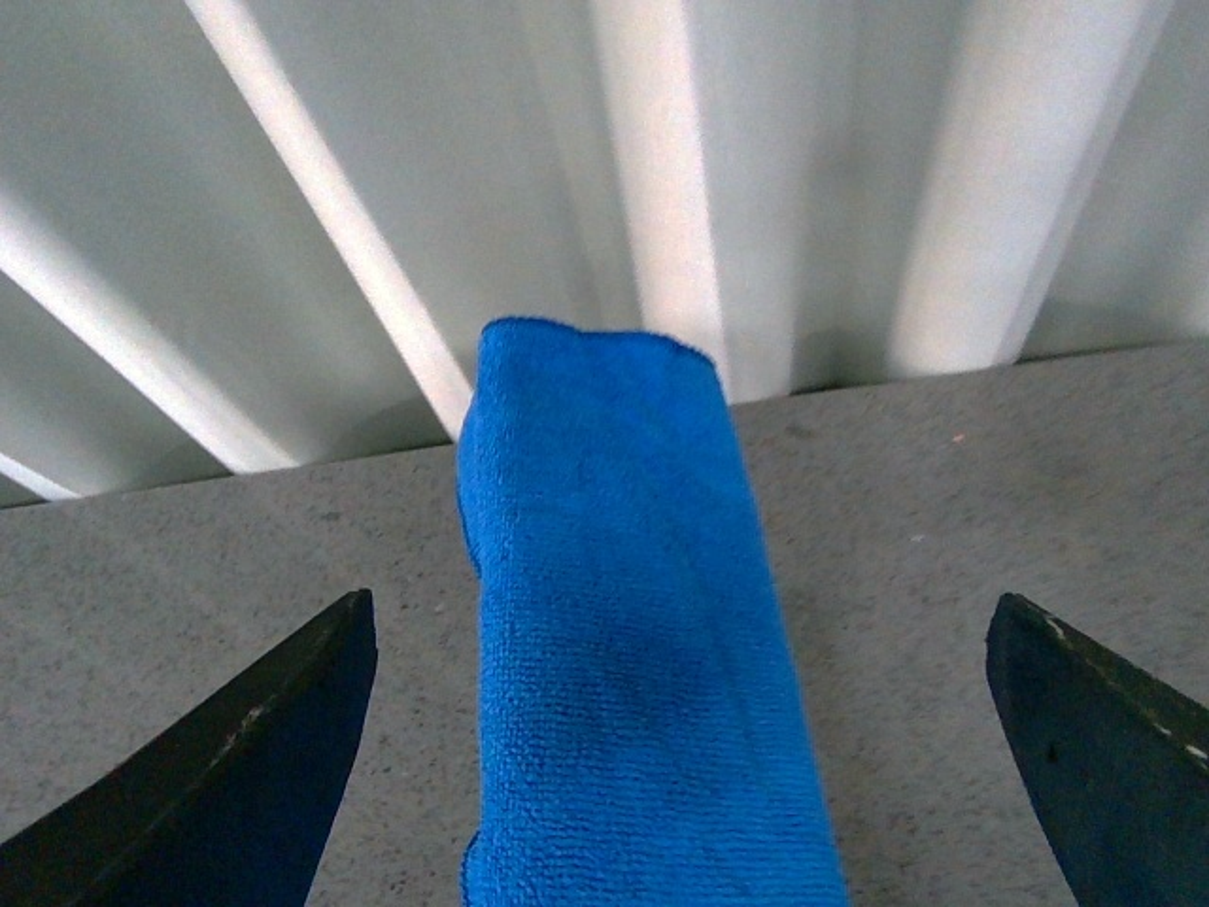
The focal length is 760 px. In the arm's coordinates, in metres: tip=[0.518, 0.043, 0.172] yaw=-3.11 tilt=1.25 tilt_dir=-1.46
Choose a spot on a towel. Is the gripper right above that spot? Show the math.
Towel: at (586, 779)
Going straight down, the gripper lands at: (739, 864)
Offset right in the picture ≈ -0.037 m
Offset up in the picture ≈ 0.018 m
Picture right, in the arm's axes = (cos(yaw), sin(yaw)) = (cos(-3.11), sin(-3.11)) = (-1.000, -0.032)
Picture up, in the arm's axes = (-sin(yaw), cos(yaw)) = (0.032, -1.000)
Move = offset right × picture right + offset up × picture up = -0.037 × (-1.000, -0.032) + 0.018 × (0.032, -1.000) = (0.038, -0.017) m
Goal = tip + move = (0.518, 0.043) + (0.038, -0.017) = (0.556, 0.026) m
Length of the move = √(0.038² + (-0.017)²) = 0.042 m
Lined up (within 0.02 m)? 0.042 ≥ 0.02, so no
